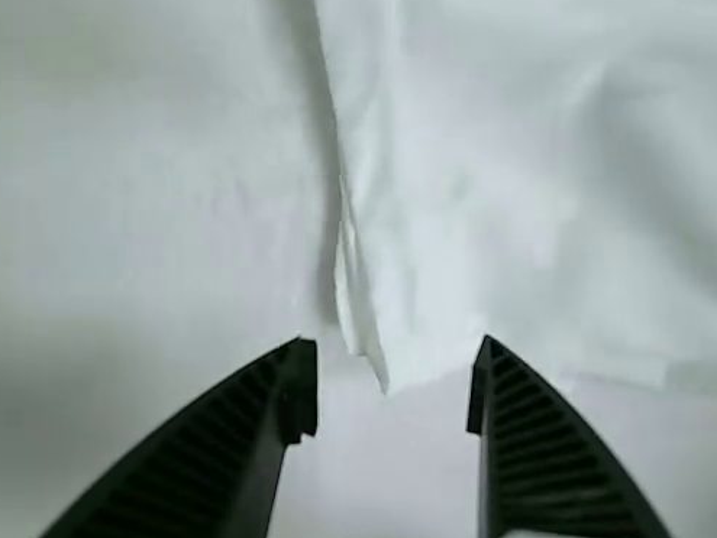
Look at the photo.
What's the camera's distance to the spot at (x=600, y=399)? (in millimeters) Number only.
226
What's the range from the camera to the white shirt at (x=539, y=138)? (in millimeters) Number only.
189
What's the depth of the spot at (x=152, y=274) in this frame? (in millimeters) Number only.
206
Camera distance of the spot at (x=414, y=343)? (in millimeters) Number only.
216
